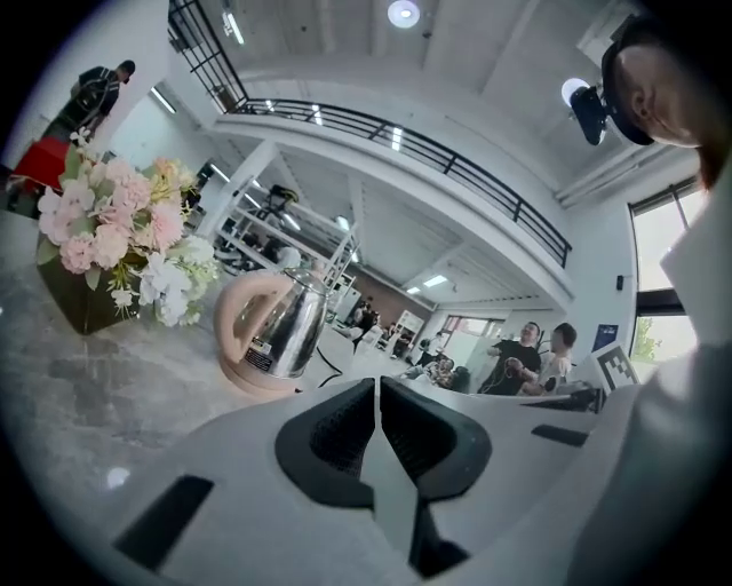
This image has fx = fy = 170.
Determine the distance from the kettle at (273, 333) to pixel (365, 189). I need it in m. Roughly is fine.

3.13 metres

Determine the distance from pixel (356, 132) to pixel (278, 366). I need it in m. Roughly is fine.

3.48 metres

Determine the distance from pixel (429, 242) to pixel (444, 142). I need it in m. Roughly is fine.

1.86 metres

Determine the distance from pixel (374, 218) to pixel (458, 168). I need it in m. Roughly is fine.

1.90 metres

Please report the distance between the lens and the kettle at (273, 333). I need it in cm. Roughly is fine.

23 centimetres

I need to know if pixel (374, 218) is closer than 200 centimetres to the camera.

no

